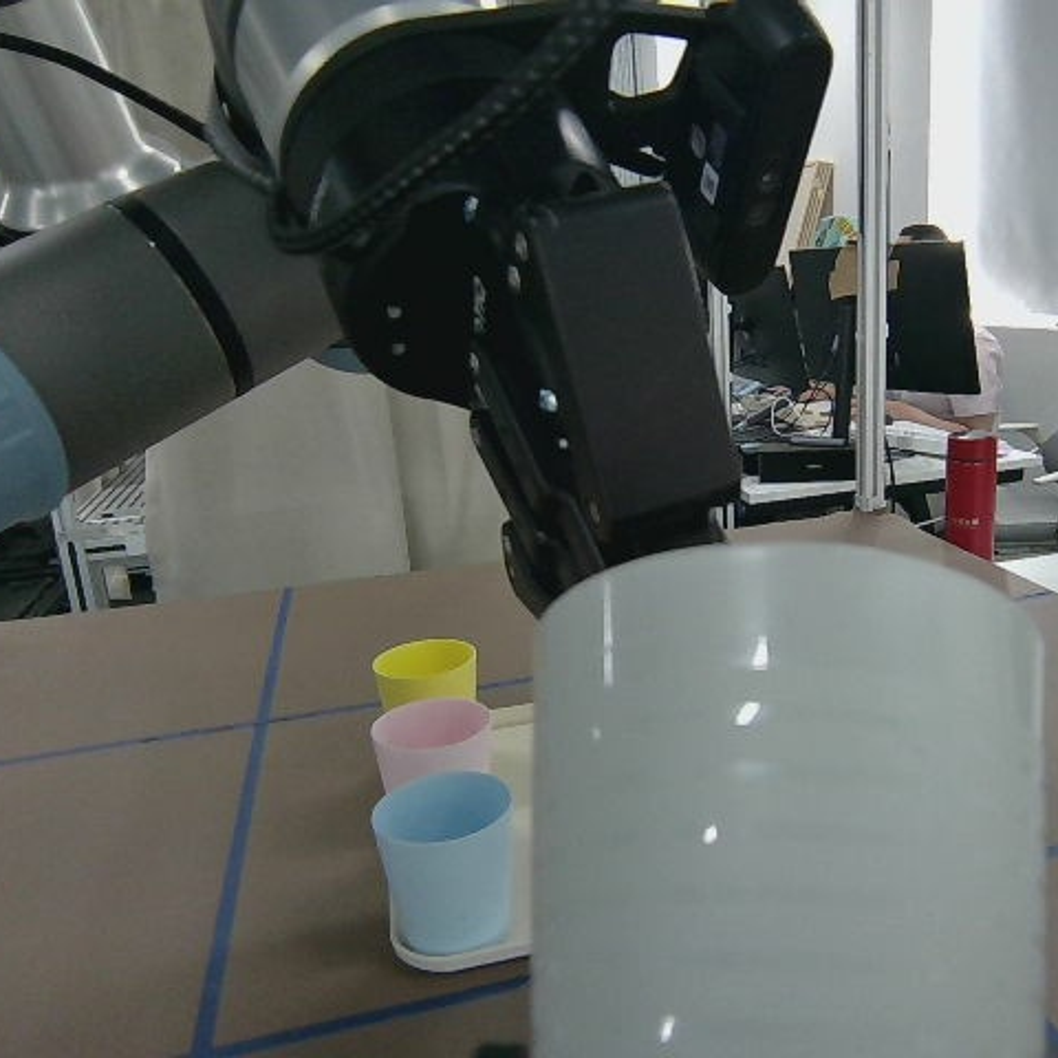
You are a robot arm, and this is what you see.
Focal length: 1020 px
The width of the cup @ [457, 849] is 6.8 cm.
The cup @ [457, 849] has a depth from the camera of 53.6 cm.
